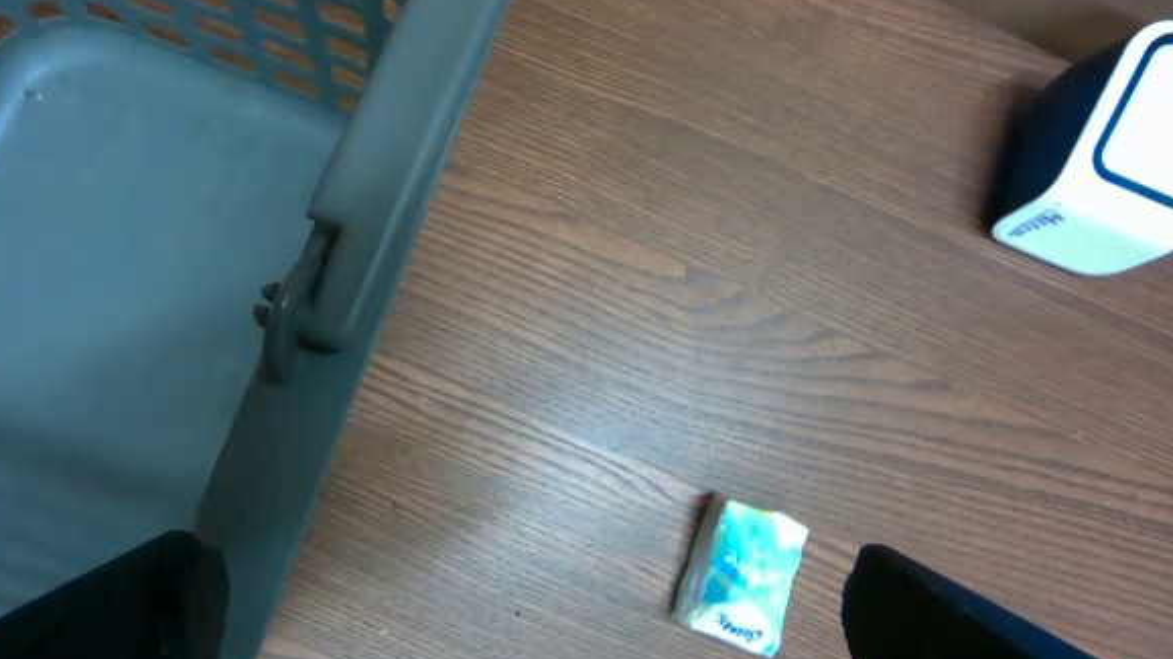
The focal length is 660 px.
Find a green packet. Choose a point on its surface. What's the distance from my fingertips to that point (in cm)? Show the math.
Where the fingertips would meet: at (521, 574), depth ~ 9.5 cm
Green packet: at (743, 560), depth ~ 35.2 cm
Forward = object depth - fingertip depth = 35.2 - 9.5 = 25.7 cm
Right of the fingertips ~ 11.7 cm
Down from the fingertips ~ 8.4 cm
Straight-line distance = sqrt(forward**2 + right**2 + down**2) = sqrt(25.7**2 + 11.7**2 + 8.4**2) = 29.5 cm
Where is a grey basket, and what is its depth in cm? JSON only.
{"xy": [126, 114], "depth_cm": 37.8}
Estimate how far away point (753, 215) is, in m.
0.416
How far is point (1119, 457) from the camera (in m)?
0.423
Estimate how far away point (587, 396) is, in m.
0.388
